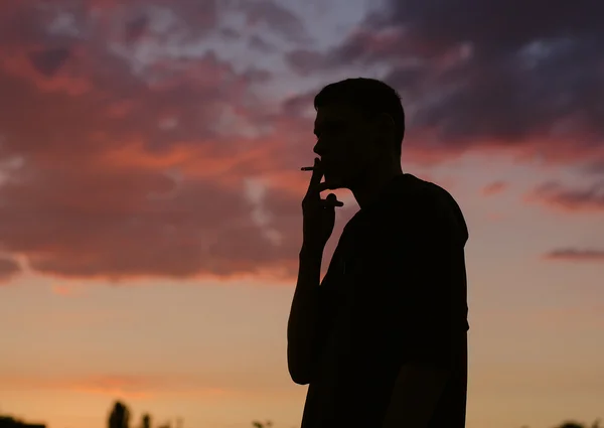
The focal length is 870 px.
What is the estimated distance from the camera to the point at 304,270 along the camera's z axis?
5250 mm

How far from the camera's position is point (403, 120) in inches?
208

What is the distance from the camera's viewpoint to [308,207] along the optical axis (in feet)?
17.8

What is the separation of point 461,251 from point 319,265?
3.14 ft

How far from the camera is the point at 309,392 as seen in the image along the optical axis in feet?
16.3

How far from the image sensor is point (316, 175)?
17.7 feet

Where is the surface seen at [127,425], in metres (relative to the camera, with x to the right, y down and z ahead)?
(-8.69, 10.52, 43.28)

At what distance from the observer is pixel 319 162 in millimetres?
5312

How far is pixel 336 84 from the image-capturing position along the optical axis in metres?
5.30

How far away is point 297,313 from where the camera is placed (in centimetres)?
517

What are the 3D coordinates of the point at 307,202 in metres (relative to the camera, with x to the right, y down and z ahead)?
(0.03, -0.07, 5.43)

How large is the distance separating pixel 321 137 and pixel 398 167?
1.61ft

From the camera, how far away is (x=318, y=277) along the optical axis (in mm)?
5246

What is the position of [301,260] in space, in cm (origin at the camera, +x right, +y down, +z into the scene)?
(0, 28, 528)
